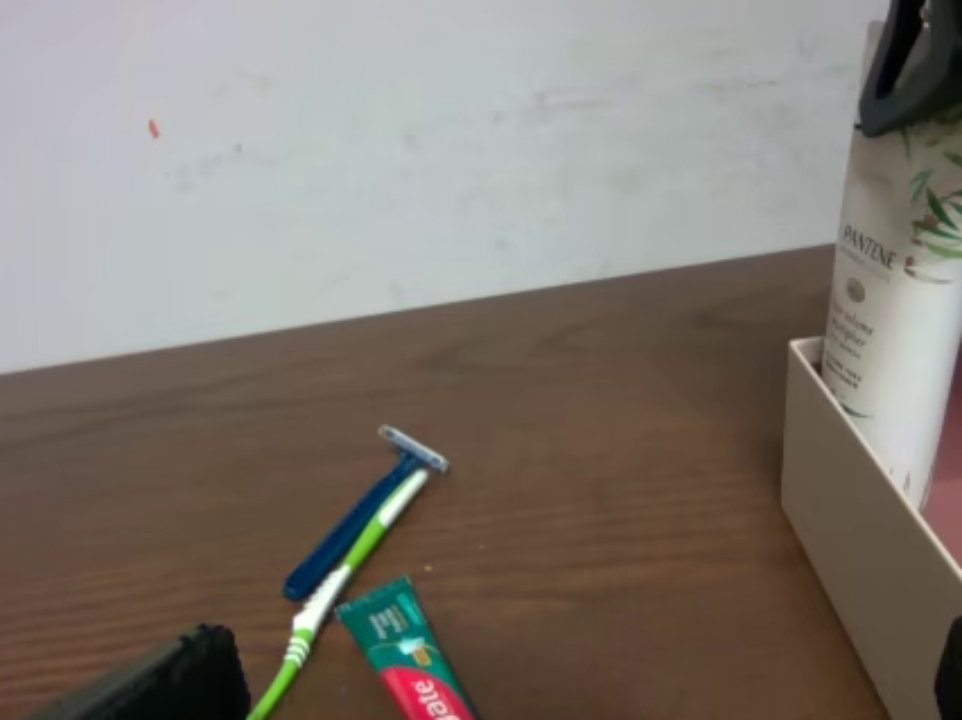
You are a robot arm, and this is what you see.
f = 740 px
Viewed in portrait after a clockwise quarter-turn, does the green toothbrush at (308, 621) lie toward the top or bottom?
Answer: top
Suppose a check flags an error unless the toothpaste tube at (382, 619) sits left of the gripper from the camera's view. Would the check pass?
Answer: yes
